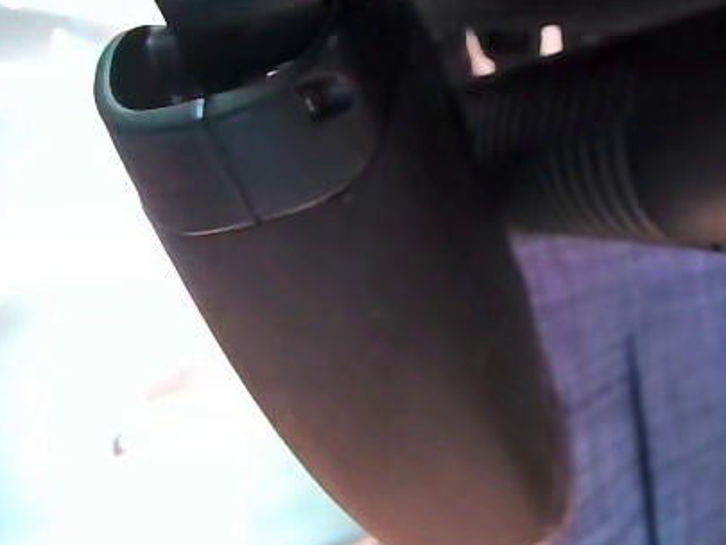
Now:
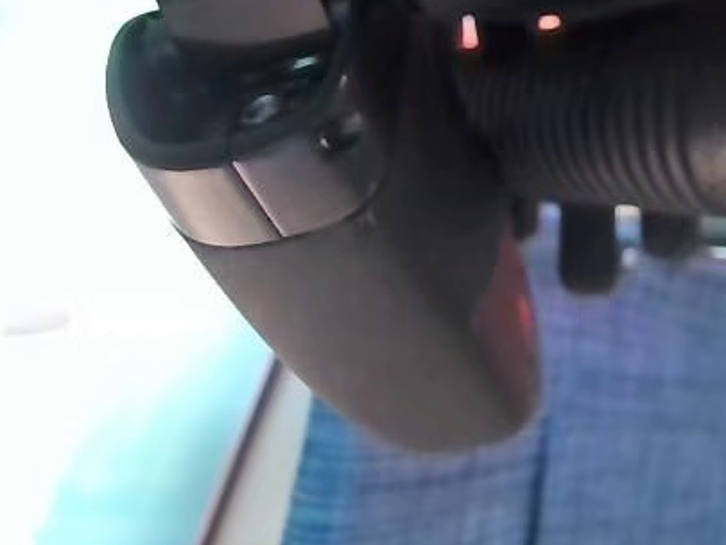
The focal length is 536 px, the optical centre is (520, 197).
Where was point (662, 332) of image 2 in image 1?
hidden
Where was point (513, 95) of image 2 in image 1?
moved
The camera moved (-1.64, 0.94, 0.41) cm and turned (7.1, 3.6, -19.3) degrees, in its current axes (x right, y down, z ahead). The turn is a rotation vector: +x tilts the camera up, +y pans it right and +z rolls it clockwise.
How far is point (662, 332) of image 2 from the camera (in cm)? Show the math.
Same point in image 1: hidden, so can't triangulate
Depth by eye ≈ 25.8 cm
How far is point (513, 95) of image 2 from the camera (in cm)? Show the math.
Same point in image 1: it moved, so can't triangulate
Depth by eye ≈ 6.9 cm
